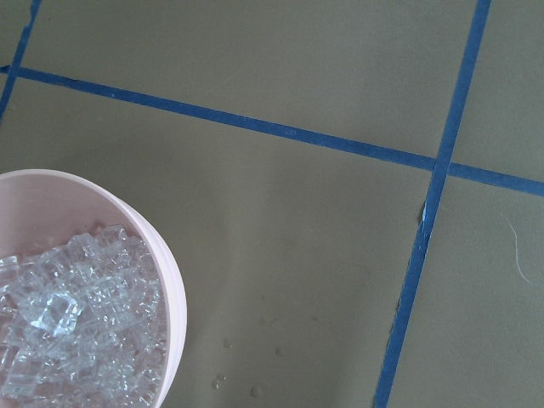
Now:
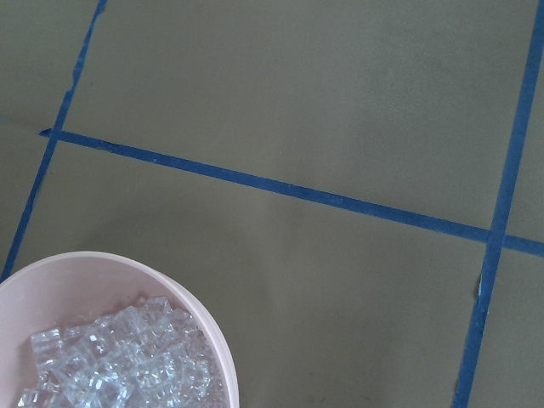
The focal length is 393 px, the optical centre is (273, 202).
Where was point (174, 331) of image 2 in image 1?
[128, 256]
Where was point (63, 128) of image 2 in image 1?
[21, 65]
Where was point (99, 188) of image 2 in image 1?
[58, 123]
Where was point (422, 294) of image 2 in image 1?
[369, 220]
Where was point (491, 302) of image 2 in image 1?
[434, 226]
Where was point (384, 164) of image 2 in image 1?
[337, 96]
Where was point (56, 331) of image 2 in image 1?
[14, 257]
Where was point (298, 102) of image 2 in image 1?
[255, 35]
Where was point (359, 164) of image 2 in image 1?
[313, 96]
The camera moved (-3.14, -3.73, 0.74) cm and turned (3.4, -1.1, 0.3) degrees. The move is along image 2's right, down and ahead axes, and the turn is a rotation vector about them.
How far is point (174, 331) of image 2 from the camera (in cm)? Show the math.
Match in image 1: (128, 256)
Lens distortion: small
With the camera's turn undone = (128, 256) rotated by (-3.4, 1.1, -0.3) degrees = (135, 280)
Parallax in y = 280 - 331 = -51 px
Pixels from centre = 280 - 202 = 78 px
Depth = (focal length * move down - pixels from centre * move ahead) / parallax = (393 * (-3.73) - 78 * 0.74) / (-51) = (-1465.89 - 57.72) / (-51) = -1523.61 / (-51) = 29.9 cm
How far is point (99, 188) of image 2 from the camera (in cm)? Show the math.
Match in image 1: (58, 123)
Lens distortion: small
With the camera's turn undone = (58, 123) rotated by (-3.4, 1.1, -0.3) degrees = (69, 149)
Parallax in y = 149 - 188 = -39 px
Pixels from centre = 149 - 202 = -53 px
Depth = (focal length * move down - pixels from centre * move ahead) / parallax = (393 * (-3.73) - (-53) * 0.74) / (-39) = (-1465.89 - (-39.22)) / (-39) = -1426.67 / (-39) = 36.6 cm
